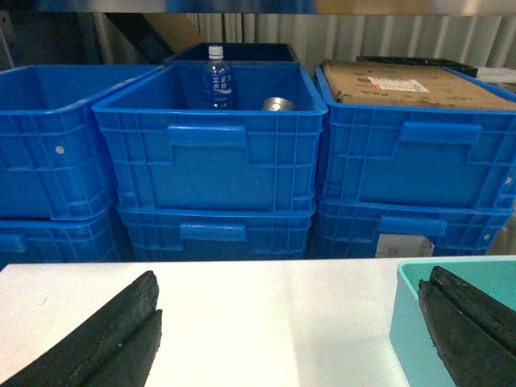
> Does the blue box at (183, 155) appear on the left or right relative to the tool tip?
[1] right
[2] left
2
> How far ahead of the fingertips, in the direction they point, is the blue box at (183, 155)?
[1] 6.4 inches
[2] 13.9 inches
2
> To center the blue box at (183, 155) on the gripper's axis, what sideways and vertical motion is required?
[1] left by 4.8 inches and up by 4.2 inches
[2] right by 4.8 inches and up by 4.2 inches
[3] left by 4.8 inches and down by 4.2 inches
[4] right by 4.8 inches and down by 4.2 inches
3
